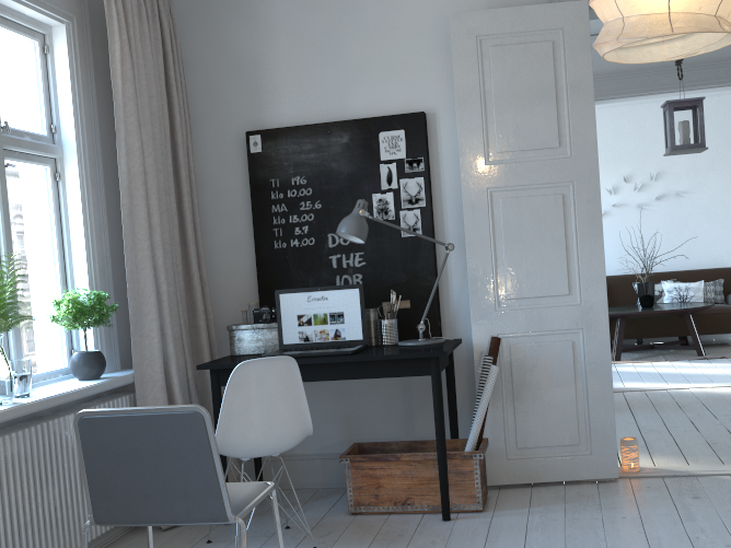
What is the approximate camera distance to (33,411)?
138 inches

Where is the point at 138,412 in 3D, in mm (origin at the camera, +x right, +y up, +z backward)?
(-652, -399, -2755)

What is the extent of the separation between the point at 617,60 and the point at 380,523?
258 centimetres

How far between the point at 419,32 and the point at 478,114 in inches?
22.3

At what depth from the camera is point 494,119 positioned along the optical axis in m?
4.78

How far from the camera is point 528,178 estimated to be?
4768 millimetres

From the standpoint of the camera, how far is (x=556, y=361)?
477 centimetres

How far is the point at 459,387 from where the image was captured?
4.98m

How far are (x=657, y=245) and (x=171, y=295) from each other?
814 centimetres

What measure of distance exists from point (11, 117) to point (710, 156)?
9.14m

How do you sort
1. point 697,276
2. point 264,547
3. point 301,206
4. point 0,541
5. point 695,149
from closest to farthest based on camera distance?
point 0,541 → point 264,547 → point 301,206 → point 695,149 → point 697,276

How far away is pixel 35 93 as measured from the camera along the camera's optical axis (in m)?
4.33

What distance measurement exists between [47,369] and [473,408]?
211 cm

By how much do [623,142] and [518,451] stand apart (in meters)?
7.56

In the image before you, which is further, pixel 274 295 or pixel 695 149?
pixel 695 149

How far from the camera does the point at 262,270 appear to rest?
16.8 ft

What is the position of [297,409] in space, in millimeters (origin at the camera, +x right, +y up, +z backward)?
(-280, -556, -3949)

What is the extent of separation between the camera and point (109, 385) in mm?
4127

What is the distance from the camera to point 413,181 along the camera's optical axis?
16.2ft

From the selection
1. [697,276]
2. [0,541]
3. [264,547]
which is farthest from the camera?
[697,276]

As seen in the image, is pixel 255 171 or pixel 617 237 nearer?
pixel 255 171

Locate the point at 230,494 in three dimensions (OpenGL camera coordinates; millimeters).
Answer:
(-433, -708, -3072)
